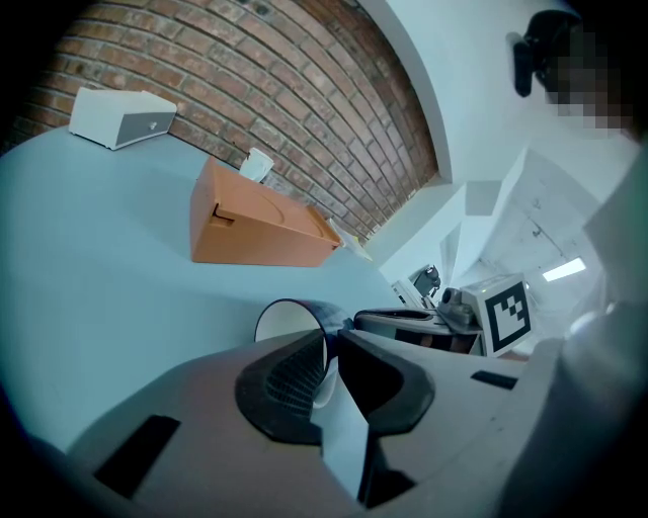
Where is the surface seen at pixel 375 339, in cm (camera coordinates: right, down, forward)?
(3.0, 5.1, 8.6)

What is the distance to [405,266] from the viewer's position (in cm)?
101.5

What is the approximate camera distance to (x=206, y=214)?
0.396 feet

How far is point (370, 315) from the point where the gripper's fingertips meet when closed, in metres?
0.071

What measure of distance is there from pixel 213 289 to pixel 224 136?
0.468 m

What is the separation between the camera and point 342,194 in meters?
0.651

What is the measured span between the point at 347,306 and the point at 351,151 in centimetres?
55.6

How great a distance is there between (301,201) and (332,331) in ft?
1.889

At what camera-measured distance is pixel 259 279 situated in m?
0.199

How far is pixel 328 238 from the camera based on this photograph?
0.300m

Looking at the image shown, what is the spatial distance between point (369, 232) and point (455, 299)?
797 mm

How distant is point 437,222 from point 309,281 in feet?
2.939

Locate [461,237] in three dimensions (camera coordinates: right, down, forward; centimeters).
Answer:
(138.9, -20.6, 127.5)

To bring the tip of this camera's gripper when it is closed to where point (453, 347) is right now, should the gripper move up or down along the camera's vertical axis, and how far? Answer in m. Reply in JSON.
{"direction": "down", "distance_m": 0.031}

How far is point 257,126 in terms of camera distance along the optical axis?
350mm

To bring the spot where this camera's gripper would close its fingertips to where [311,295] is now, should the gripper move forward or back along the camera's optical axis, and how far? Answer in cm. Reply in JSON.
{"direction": "forward", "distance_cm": 14.4}

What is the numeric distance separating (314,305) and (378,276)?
620 mm

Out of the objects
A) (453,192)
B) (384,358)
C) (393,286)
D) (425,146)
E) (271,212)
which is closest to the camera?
(384,358)

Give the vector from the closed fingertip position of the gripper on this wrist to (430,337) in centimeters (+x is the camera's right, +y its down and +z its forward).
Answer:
(9.0, 2.3, 0.8)

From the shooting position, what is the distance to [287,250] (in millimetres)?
227

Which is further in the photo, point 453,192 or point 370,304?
point 453,192

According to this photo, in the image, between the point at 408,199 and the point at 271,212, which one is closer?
the point at 271,212

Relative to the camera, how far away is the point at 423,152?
622 mm

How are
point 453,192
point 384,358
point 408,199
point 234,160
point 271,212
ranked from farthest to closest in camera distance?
point 408,199
point 453,192
point 234,160
point 271,212
point 384,358

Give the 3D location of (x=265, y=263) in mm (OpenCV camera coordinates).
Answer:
(-92, 10, 221)

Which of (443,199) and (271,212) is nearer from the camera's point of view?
(271,212)

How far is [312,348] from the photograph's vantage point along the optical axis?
0.283 ft
